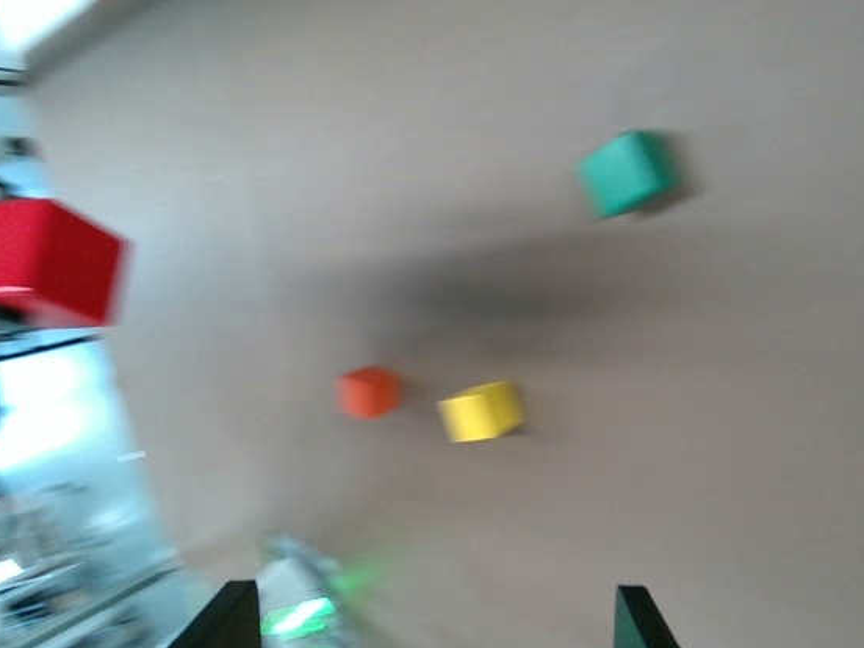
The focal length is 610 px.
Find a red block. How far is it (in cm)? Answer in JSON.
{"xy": [367, 390], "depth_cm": 76.1}
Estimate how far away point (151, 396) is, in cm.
133.5
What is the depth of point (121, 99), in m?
1.013
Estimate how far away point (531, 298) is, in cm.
61.3
